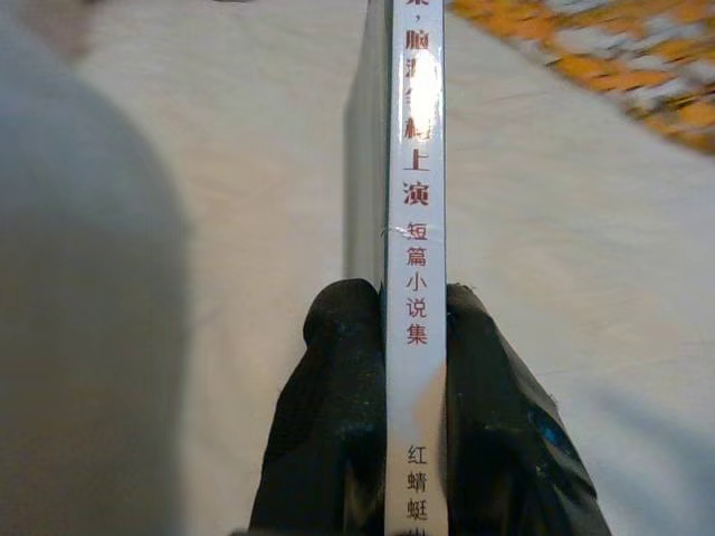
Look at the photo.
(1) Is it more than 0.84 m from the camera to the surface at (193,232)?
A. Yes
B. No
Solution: B.
